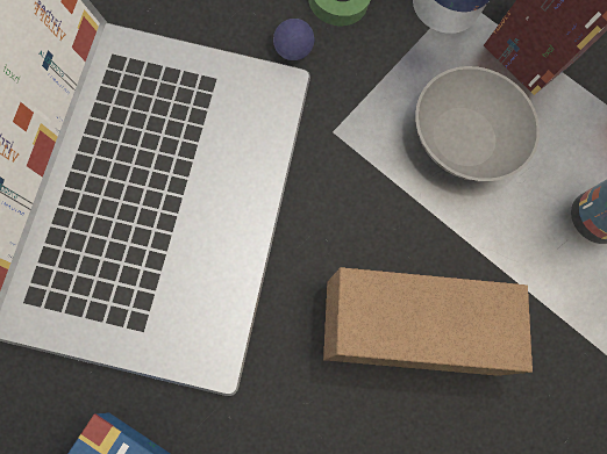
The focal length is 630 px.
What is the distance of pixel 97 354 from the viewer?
546mm

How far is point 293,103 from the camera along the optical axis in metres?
0.635

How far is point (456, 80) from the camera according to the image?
2.129 ft

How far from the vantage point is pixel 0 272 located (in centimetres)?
53.8

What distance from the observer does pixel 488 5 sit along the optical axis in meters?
0.712

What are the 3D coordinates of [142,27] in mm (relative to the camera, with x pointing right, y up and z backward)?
(-172, 214, -651)

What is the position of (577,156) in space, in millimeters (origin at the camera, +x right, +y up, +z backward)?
(285, 75, -672)

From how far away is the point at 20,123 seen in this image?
535mm

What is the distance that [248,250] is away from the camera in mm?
589

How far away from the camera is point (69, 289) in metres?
0.558

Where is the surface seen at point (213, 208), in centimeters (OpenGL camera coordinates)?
(-8.7, 1.8, -59.5)

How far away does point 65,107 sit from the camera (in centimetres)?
59.0
